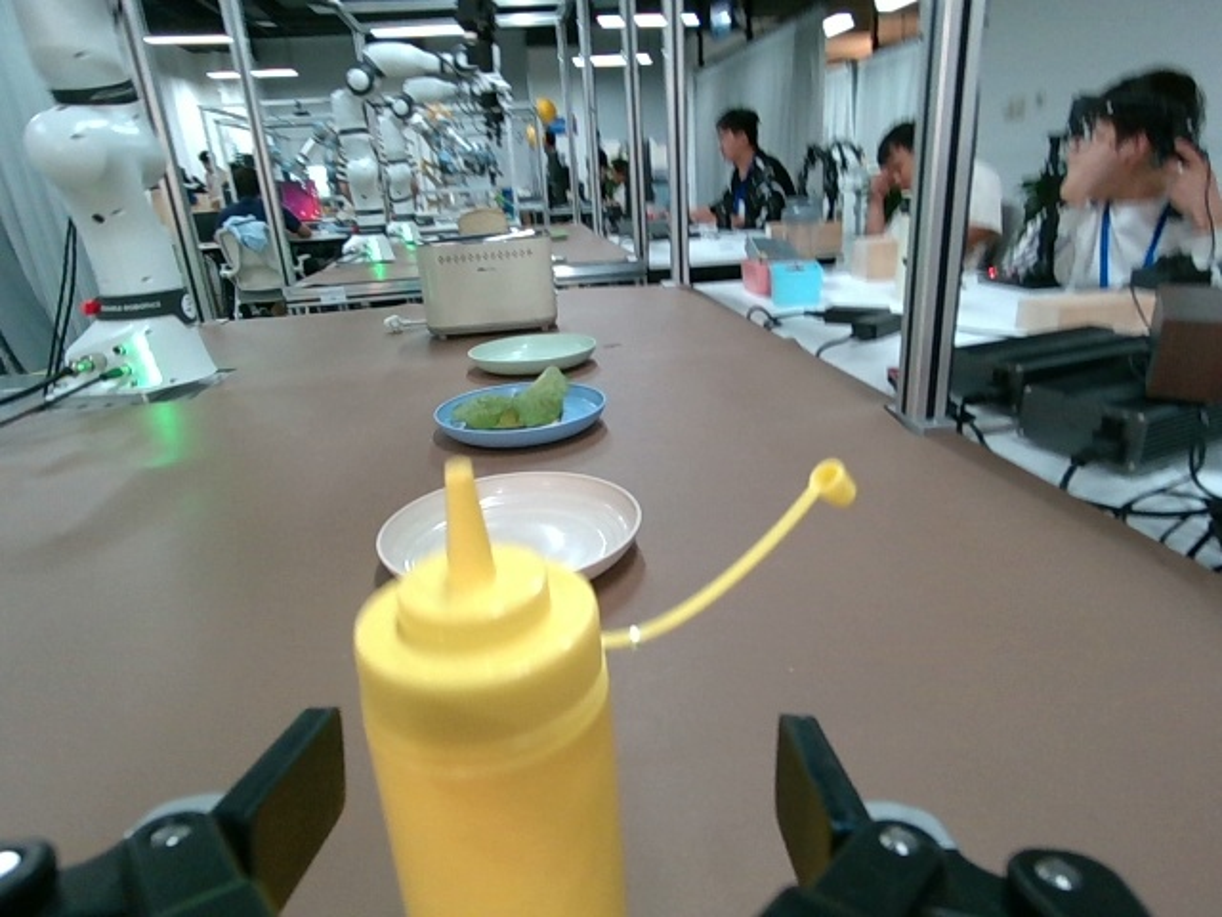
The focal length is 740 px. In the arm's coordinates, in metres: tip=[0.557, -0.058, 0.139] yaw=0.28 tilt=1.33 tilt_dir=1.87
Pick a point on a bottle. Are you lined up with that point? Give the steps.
Bottle: at (482, 660)
Spot straight below the gripper: (567, 730)
Gap right in the picture ≈ -0.016 m
Gap up in the picture ≈ -0.001 m
Picture right, in the arm's axes = (cos(yaw), sin(yaw)) = (cos(0.28), sin(0.28)) = (0.961, 0.276)
Picture up, in the arm's axes = (-sin(yaw), cos(yaw)) = (-0.276, 0.961)
Move = gap right × picture right + gap up × picture up = -0.016 × (0.961, 0.276) + (-0.001) × (-0.276, 0.961) = (-0.015, -0.005) m
Goal = tip + move = (0.557, -0.058) + (-0.015, -0.005) = (0.542, -0.063) m
Distance to move = √((-0.015)² + (-0.005)²) = 0.016 m
Lined up (within 0.02 m)? 0.016 < 0.02, so yes
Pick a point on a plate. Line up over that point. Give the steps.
Plate: at (579, 520)
Spot straight below the gripper: (567, 730)
Gap right in the picture ≈ -0.024 m
Gap up in the picture ≈ 0.410 m
Picture right, in the arm's axes = (cos(yaw), sin(yaw)) = (cos(0.28), sin(0.28)) = (0.961, 0.276)
Picture up, in the arm's axes = (-sin(yaw), cos(yaw)) = (-0.276, 0.961)
Move = gap right × picture right + gap up × picture up = -0.024 × (0.961, 0.276) + 0.410 × (-0.276, 0.961) = (-0.136, 0.387) m
Goal = tip + move = (0.557, -0.058) + (-0.136, 0.387) = (0.421, 0.329) m
Distance to move = √((-0.136)² + 0.387²) = 0.410 m
Already lined up (within 0.02 m)? 0.410 ≥ 0.02, so no
